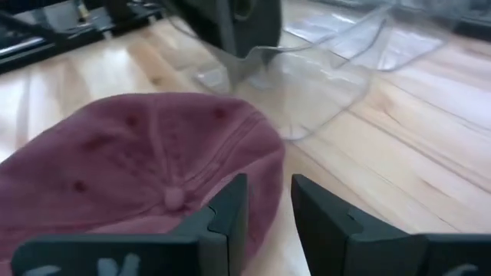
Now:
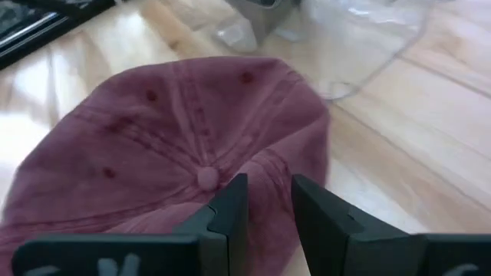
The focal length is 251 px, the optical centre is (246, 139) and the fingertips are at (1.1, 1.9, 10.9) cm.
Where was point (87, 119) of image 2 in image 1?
[67, 136]
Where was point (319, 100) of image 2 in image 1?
[277, 136]
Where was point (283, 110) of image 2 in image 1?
[246, 143]
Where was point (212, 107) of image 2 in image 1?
[186, 135]
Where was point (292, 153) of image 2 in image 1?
[255, 177]
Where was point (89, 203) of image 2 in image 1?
[55, 214]
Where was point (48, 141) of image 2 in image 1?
[24, 153]
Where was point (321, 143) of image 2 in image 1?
[278, 171]
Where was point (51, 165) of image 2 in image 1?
[22, 175]
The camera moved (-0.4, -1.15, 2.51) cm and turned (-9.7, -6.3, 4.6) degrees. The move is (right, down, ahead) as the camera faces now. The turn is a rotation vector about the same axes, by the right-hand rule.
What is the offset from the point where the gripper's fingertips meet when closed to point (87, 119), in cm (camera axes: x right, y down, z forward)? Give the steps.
In image 1: (67, 136)
Lens distortion: small, but the shift is too small to rely on once the turn is undone
Estimated depth ≈ 16.7 cm
Right of the camera = (x − centre x) × depth ÷ focal length = (87 − 246) × 16.7 ÷ 251 = -10.6 cm
Down from the camera = (y − centre y) × depth ÷ focal length = (119 − 139) × 16.7 ÷ 251 = -1.3 cm
From the fingertips = (right, down, depth) − fingertips = (-10.6, -1.3, 16.7) − (1.1, 1.9, 10.9) = (-11.7, -3.2, 5.8) cm
If I closed now, would that point be between the fingertips? no
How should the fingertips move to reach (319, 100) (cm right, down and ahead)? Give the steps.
In image 1: (277, 136)
Lens distortion: small
With the camera's turn undone = (277, 136) rotated by (9.7, 6.3, -4.6) degrees = (304, 89)
Disparity in x = 304 − 319 = -15 px
Pixels from centre = 304 − 246 = 58 px
Depth = (focal length × move right − pixels from centre × move ahead) ÷ disparity = (251 × (-0.4) − 58 × 2.51) ÷ (-15) = (-100.4 − 145.58) ÷ (-15) = -245.98 ÷ (-15) = 16.4 cm
Right of the camera = (x − centre x) × depth ÷ focal length = (319 − 246) × 16.4 ÷ 251 = 4.8 cm
Down from the camera = (y − centre y) × depth ÷ focal length = (100 − 139) × 16.4 ÷ 251 = -2.5 cm
From the fingertips = (right, down, depth) − fingertips = (4.8, -2.5, 16.4) − (1.1, 1.9, 10.9) = (3.7, -4.4, 5.5) cm
If I closed now, would that point be between the fingertips? no
